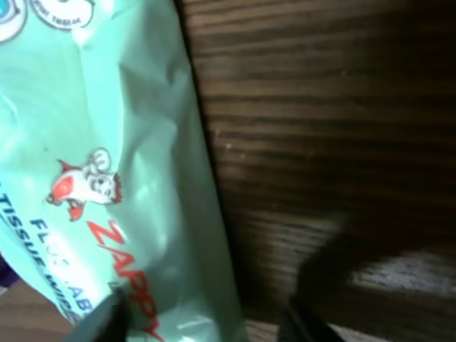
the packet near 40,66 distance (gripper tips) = 65 mm
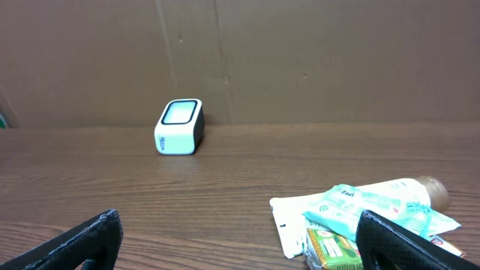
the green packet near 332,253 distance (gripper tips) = 173 mm
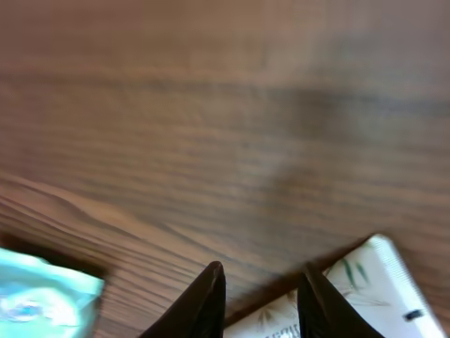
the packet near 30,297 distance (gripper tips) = 152 mm
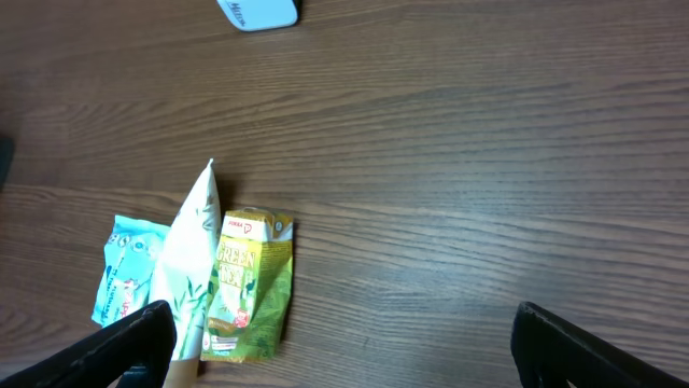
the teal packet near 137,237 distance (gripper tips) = 350 mm
